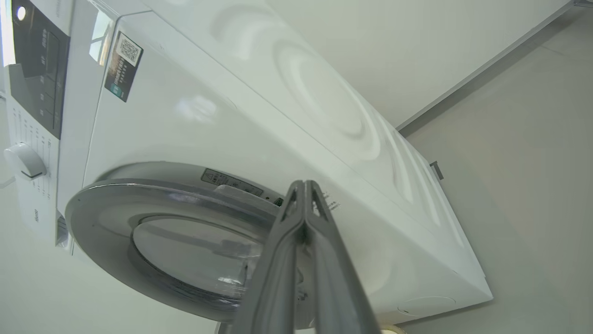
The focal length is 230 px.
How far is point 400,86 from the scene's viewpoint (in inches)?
30.54

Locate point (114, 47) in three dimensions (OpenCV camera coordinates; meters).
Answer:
(-0.157, -0.117, 0.195)

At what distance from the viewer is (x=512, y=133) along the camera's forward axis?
0.61m

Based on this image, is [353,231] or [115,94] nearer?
[115,94]

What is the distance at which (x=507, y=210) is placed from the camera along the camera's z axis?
0.51 m

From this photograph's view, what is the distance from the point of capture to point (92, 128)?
9.98 inches

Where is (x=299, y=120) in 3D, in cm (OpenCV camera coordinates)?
(0.4, -7.5, 27.7)

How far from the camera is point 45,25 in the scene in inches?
7.64

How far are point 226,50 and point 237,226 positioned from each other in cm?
19.1

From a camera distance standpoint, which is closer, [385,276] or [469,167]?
[385,276]

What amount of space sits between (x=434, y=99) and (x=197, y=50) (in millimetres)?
839

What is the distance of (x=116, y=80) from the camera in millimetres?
214

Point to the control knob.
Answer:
[25, 160]

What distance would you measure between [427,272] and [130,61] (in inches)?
18.81

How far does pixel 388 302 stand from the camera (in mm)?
459

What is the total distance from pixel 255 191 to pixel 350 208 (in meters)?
0.12

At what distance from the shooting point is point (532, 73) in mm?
669

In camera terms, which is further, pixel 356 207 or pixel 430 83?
pixel 430 83
